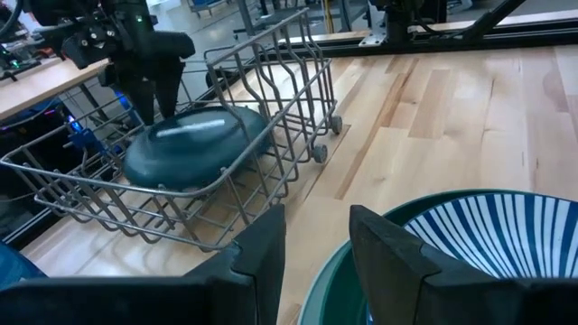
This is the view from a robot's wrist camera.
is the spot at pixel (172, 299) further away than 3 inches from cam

no

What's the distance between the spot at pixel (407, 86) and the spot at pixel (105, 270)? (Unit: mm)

about 525 millimetres

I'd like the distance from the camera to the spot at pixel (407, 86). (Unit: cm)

about 50.7 centimetres

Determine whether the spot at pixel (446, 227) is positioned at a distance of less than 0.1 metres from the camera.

no

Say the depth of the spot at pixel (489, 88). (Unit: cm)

about 44.5 centimetres

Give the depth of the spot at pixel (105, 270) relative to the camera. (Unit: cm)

about 34.7 centimetres

